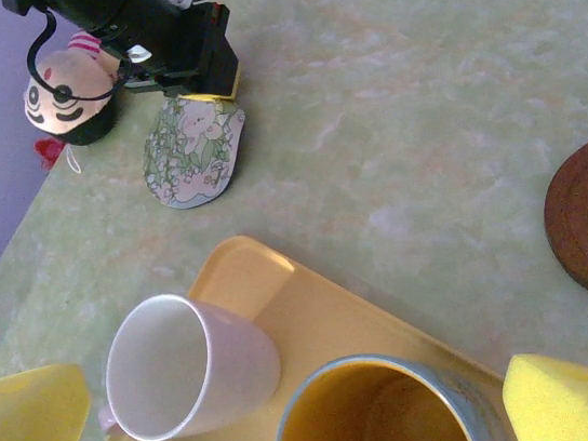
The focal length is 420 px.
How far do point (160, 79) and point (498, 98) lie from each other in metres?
0.264

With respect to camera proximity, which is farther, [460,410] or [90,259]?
[90,259]

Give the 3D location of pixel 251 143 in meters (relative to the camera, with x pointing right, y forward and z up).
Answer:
(-0.042, 0.410, 0.075)

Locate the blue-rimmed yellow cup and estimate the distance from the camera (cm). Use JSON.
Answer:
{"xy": [382, 425], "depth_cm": 26.2}

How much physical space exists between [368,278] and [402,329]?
4.5 centimetres

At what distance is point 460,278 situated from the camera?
27.8 centimetres

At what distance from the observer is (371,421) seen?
0.264 metres

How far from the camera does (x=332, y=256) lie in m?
0.328

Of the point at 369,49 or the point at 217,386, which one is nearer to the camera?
the point at 217,386

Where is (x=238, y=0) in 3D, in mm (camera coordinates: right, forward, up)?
(-67, 501, 266)

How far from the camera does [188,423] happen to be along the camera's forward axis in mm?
221

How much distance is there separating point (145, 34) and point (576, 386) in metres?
0.324

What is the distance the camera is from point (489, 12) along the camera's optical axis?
1.093ft

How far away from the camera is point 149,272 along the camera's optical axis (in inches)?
16.48

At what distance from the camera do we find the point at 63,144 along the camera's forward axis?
63.5 cm

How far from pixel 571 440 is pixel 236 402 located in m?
0.211

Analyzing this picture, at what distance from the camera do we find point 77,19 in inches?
10.71

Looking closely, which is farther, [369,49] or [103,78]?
[103,78]
